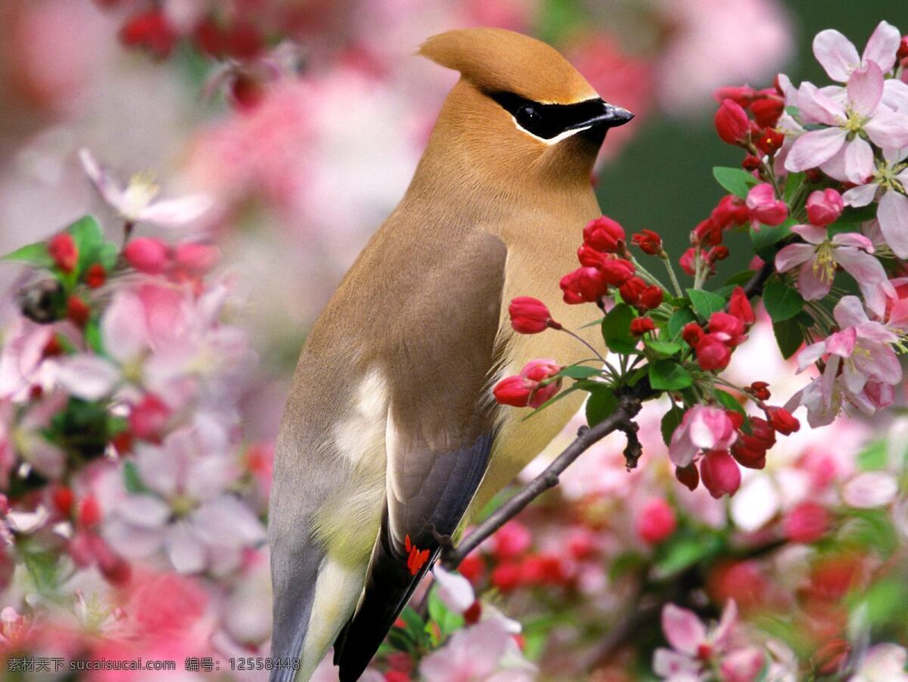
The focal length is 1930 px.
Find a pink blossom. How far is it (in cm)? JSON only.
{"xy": [144, 198], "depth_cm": 48.7}
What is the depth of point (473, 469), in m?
0.446
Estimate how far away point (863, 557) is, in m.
0.524
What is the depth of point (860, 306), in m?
0.406
